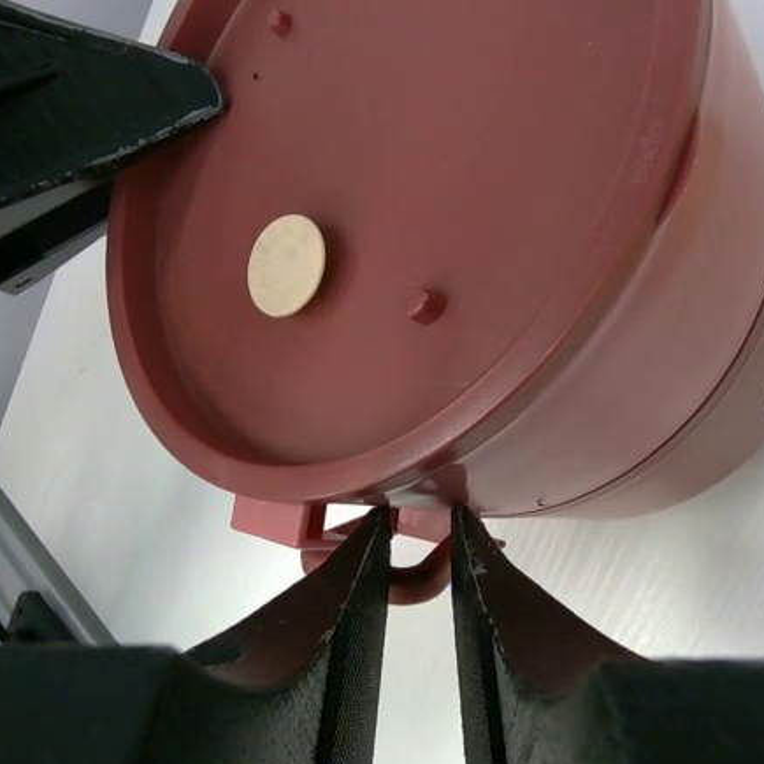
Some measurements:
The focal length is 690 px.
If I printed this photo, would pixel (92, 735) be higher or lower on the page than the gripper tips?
lower
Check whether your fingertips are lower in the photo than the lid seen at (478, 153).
yes
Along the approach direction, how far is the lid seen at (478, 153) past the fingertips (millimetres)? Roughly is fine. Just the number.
34
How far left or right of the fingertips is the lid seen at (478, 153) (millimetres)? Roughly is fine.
right: 12
